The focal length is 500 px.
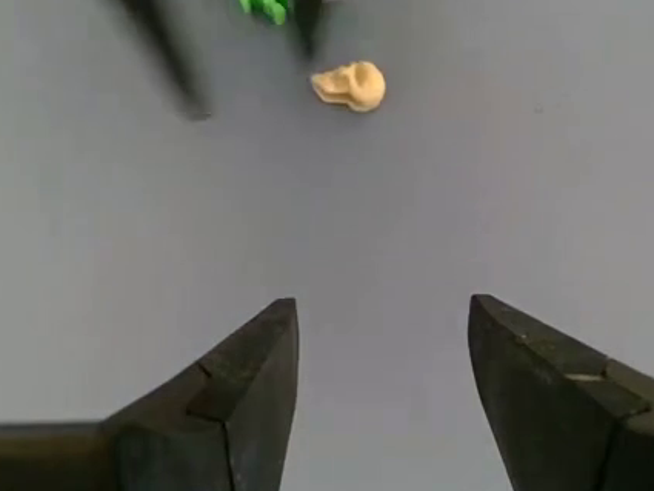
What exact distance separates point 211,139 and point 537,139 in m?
0.117

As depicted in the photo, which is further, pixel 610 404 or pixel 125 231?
pixel 125 231

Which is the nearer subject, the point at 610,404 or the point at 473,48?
the point at 610,404

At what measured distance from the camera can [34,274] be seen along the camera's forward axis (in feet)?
0.569

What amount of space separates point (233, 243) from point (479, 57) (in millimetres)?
110

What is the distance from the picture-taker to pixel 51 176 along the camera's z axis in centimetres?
17.4

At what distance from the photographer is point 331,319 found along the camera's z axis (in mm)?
177

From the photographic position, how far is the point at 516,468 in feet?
0.277

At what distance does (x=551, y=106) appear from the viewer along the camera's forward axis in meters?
0.180

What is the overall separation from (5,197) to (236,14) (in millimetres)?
103

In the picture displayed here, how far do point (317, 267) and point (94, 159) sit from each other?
3.40 inches

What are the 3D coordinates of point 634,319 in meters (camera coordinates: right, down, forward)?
(0.113, 0.027, 0.181)

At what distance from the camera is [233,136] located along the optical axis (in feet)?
0.576

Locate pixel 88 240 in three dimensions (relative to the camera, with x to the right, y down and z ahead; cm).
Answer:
(-8.3, -0.2, 17.4)

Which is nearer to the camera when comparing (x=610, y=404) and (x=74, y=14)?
(x=610, y=404)

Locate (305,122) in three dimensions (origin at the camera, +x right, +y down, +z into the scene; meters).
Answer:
(-0.008, -0.043, 0.176)

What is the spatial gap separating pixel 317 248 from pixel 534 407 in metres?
0.109

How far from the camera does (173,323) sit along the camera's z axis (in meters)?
0.175

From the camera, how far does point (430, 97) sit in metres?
0.178

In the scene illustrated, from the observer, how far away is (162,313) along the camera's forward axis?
17.5 cm

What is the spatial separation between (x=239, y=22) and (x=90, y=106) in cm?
6.0
